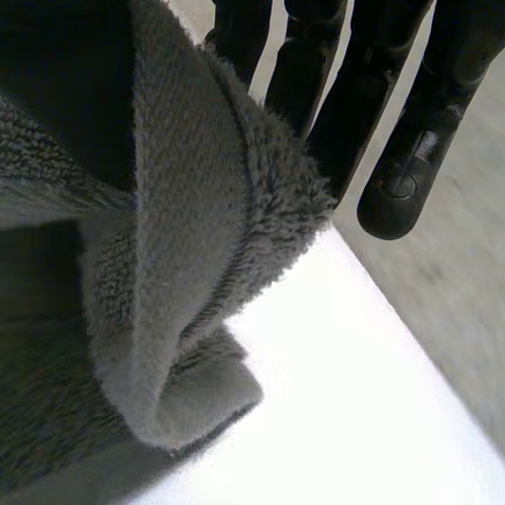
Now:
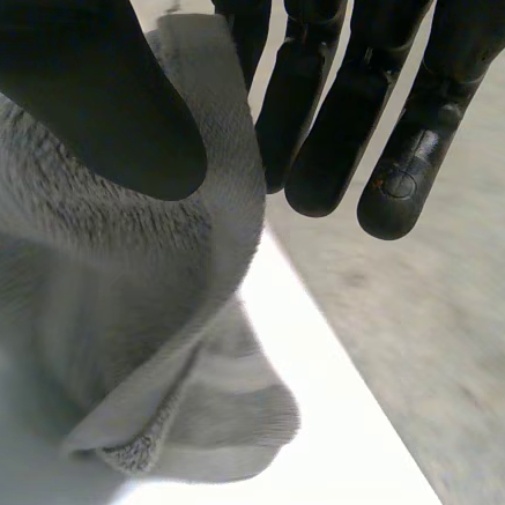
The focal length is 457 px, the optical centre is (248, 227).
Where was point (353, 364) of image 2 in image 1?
[434, 366]
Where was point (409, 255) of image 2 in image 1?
[494, 247]
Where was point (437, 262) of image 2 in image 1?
out of view
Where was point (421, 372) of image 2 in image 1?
out of view
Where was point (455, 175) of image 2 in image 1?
out of view
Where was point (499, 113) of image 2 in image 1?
out of view
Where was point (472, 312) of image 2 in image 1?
out of view
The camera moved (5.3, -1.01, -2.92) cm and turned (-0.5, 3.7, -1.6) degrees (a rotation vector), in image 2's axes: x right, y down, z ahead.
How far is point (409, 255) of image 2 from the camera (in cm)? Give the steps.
Same point in image 1: (494, 247)
Lens distortion: small
Without the rotation = (494, 247) rotated by (0.5, -3.7, 1.6) degrees = (457, 249)
Disparity in x = 457 − 409 = 48 px
Pixels from centre = 457 − 248 = 209 px
Depth = (focal length × move right − pixels from centre × move ahead) / disparity = (457 × 5.3 − 209 × (-2.92)) / 48 = (2422.1 − (-610.28)) / 48 = 3032.38 / 48 = 63.2 cm
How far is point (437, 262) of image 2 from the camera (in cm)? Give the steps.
Same point in image 1: out of view, so can't triangulate
Depth ≈ 61.1 cm
